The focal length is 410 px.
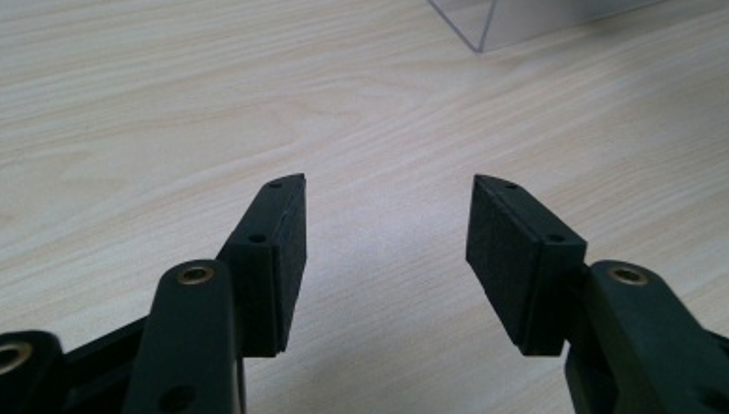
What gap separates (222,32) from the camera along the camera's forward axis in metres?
0.218

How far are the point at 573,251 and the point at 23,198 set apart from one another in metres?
0.195

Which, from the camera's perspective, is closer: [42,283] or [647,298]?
[647,298]

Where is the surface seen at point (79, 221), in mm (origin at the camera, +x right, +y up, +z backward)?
(-110, -5, -156)

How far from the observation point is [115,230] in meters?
0.155

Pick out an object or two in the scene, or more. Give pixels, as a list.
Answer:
- clear stand (491, 15)

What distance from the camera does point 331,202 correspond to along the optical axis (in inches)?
6.47

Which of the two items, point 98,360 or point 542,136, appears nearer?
point 98,360

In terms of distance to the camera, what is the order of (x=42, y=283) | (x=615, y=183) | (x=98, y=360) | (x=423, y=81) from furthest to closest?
(x=423, y=81)
(x=615, y=183)
(x=42, y=283)
(x=98, y=360)

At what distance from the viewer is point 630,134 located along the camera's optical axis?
0.190 metres

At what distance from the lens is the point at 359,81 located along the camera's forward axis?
202 mm

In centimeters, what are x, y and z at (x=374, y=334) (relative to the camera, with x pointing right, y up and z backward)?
(0.4, -4.3, -13.8)

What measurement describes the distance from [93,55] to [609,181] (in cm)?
25.4

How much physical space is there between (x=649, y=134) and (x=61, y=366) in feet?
0.748

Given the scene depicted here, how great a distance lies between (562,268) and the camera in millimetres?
77

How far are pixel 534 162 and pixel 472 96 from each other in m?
0.045

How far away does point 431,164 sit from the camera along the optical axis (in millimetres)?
176

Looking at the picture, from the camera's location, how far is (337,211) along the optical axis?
0.162 metres
